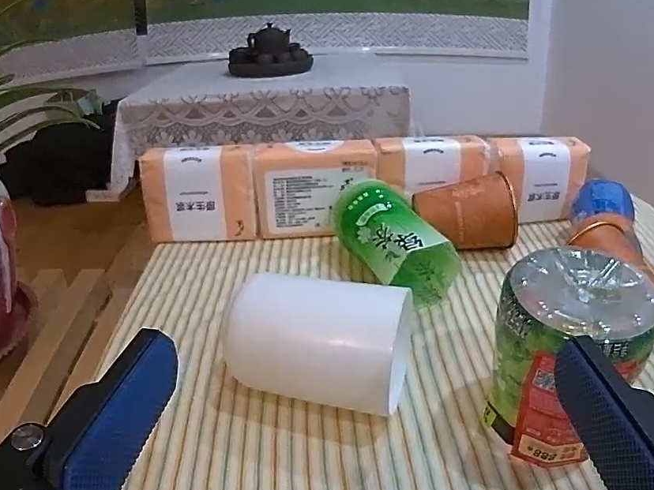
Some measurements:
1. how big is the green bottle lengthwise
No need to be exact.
122mm
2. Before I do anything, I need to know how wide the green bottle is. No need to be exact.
56mm
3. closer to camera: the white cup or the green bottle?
the white cup
